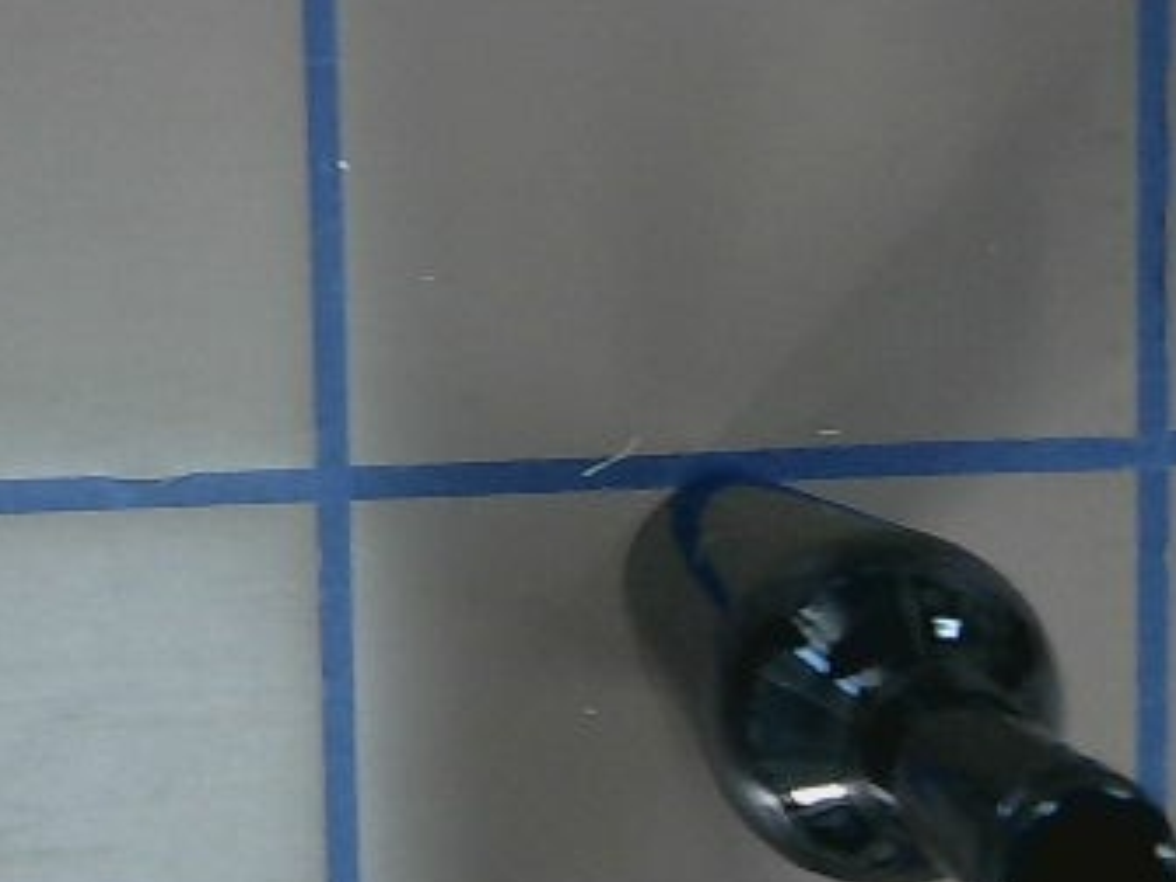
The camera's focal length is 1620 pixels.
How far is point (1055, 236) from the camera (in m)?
0.472
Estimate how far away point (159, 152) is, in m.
0.464
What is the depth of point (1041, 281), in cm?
47.2
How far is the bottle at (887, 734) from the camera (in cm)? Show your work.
True span ≈ 6.9 cm
Edge pixels: (750, 824), (1040, 635)
Apparent span = √((1040 − 750)² + (824 − 635)²) = 346 px
Depth = focal length × true span ÷ apparent span = 1620 × 6.9 ÷ 346 = 32.3 cm
